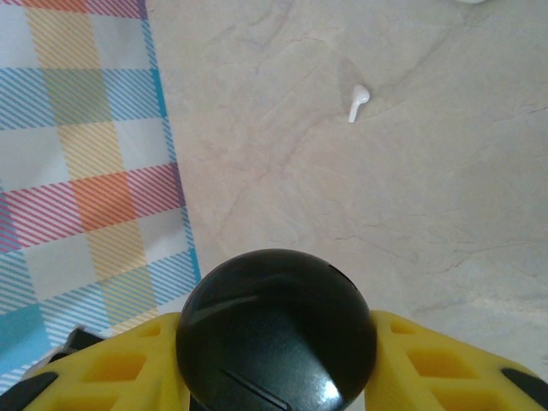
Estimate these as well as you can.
Prompt: Work out how far the white earbud at column 357, row 103 is from the camera's viewpoint.
Response: 28.6 cm

Prompt: Can you see whether the glossy black charging case at column 276, row 329 or point column 51, row 180 is farther from the camera?
Response: point column 51, row 180

Prompt: I need to know which of point column 65, row 175 and point column 435, row 184 is farther from the camera.
Response: point column 65, row 175

Prompt: How far is point column 187, row 338 from where the picture was taken?
Response: 7.7 cm

Prompt: Is point column 89, row 379 out past 3 cm from the camera? Reply YES or NO.
Response: YES

